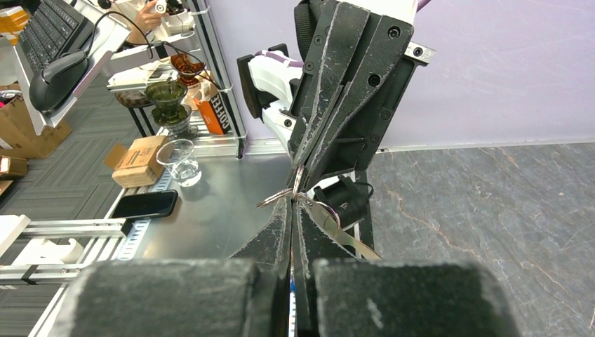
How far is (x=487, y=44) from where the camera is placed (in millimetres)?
616

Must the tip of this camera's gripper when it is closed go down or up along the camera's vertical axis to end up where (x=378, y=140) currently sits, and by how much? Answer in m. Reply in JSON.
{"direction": "up", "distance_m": 0.038}

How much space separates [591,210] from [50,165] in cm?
295.7

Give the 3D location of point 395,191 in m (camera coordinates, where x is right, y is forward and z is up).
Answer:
(0.216, 0.659, -0.048)

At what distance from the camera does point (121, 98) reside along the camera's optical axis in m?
1.446

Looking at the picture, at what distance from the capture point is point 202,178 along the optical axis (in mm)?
767

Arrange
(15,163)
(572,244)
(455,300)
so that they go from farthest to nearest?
1. (15,163)
2. (572,244)
3. (455,300)

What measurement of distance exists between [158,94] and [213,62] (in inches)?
9.78

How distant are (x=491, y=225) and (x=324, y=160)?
548 mm

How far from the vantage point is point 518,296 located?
1.561ft

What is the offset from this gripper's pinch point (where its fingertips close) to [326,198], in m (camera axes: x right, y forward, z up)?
(0.050, 0.331, -0.029)

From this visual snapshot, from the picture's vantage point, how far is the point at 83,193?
198.3cm

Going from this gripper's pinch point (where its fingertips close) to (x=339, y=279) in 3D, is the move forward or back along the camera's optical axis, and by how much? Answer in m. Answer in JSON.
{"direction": "back", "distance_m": 0.116}

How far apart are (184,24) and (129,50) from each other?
0.126 meters

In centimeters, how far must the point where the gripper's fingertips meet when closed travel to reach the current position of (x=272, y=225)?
4.1

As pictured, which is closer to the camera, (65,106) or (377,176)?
(65,106)

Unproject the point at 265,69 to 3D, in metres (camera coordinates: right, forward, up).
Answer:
(-0.048, 0.468, 0.155)

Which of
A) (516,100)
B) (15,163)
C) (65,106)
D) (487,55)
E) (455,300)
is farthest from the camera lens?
(15,163)

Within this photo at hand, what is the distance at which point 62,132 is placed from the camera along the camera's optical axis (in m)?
2.513

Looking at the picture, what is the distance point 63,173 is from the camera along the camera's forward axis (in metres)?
2.165

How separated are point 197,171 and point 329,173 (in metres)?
0.625

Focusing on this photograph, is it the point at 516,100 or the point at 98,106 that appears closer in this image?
the point at 516,100

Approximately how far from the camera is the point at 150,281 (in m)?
0.033

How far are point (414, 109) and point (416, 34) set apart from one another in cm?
18.5

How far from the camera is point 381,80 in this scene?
7.08 inches

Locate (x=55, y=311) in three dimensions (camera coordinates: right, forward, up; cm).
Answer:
(-44.6, 55.6, -26.4)

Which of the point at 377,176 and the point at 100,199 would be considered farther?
the point at 100,199
